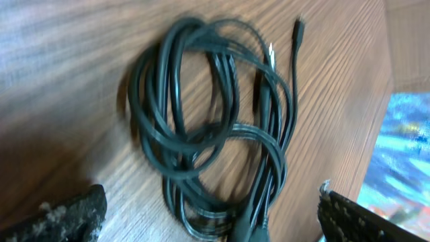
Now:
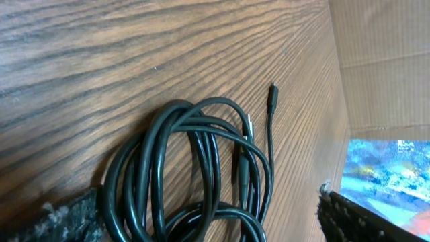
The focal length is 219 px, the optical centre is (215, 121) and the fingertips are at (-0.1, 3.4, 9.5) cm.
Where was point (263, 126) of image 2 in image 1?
[287, 63]
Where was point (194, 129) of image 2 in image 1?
[211, 49]
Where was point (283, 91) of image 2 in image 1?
[311, 28]
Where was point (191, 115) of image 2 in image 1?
[206, 34]
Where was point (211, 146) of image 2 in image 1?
[229, 69]
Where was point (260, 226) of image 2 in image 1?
[280, 151]
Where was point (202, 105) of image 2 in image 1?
[216, 25]
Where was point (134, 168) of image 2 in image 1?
[153, 70]
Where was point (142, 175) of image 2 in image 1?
[160, 75]
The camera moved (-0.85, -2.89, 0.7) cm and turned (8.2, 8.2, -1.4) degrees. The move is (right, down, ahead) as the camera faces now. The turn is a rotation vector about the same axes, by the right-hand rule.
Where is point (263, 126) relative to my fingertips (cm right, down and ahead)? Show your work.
Same point in image 1: (287, 63)
Lens distortion: small
With the camera's turn undone = (287, 63) rotated by (-8.2, -8.2, 1.4) degrees = (253, 98)
Parallax in y = 98 - 126 = -28 px
Pixels from centre = 98 - 121 = -23 px
Depth = (focal length * move down - pixels from centre * move ahead) / parallax = (219 * (-2.89) - (-23) * 0.7) / (-28) = (-632.91 - (-16.1)) / (-28) = -616.81 / (-28) = 22.0 cm
Right of the camera = (x - centre x) * depth / focal length = (263 - 215) * 22.0 / 219 = 4.8 cm
Down from the camera = (y - centre y) * depth / focal length = (126 - 121) * 22.0 / 219 = 0.5 cm
Offset = (right, down, depth) - fingertips = (4.8, 0.5, 22.0) - (-0.1, 3.4, 9.5) = (4.9, -2.9, 12.5) cm
Is that point where the fingertips would close? no
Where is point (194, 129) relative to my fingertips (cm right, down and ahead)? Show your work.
Same point in image 1: (211, 49)
Lens distortion: small
With the camera's turn undone = (211, 49) rotated by (-8.2, -8.2, 1.4) degrees = (181, 81)
Parallax in y = 81 - 129 = -48 px
Pixels from centre = 81 - 121 = -40 px
Depth = (focal length * move down - pixels from centre * move ahead) / parallax = (219 * (-2.89) - (-40) * 0.7) / (-48) = (-632.91 - (-28)) / (-48) = -604.91 / (-48) = 12.6 cm
Right of the camera = (x - centre x) * depth / focal length = (194 - 215) * 12.6 / 219 = -1.2 cm
Down from the camera = (y - centre y) * depth / focal length = (129 - 121) * 12.6 / 219 = 0.5 cm
Offset = (right, down, depth) - fingertips = (-1.2, 0.5, 12.6) - (-0.1, 3.4, 9.5) = (-1.1, -2.9, 3.1) cm
Is that point where the fingertips would close? no
